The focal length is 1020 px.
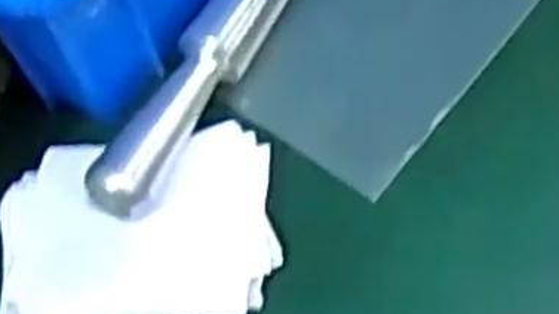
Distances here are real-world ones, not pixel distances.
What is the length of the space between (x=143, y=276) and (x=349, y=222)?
0.214ft

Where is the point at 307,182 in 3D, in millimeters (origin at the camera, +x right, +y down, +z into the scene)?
(9, 8, 334)

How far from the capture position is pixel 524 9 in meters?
0.358

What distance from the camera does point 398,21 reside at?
367 millimetres

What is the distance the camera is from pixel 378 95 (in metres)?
0.353

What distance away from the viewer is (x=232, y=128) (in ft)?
1.118

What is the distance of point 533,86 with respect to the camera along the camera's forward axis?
0.344 metres

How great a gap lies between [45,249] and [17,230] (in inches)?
0.49

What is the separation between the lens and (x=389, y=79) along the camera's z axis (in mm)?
356

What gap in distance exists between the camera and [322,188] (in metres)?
0.333

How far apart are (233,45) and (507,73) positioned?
95mm

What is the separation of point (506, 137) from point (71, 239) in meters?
0.143

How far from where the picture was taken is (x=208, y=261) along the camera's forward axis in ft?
1.041

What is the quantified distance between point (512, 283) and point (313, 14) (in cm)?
12.5

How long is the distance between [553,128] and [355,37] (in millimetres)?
79

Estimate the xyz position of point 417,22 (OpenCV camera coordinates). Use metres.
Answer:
(0.050, -0.049, 0.366)

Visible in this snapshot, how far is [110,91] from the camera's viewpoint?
349 millimetres

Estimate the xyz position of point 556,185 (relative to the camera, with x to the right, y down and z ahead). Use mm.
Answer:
(90, 10, 324)
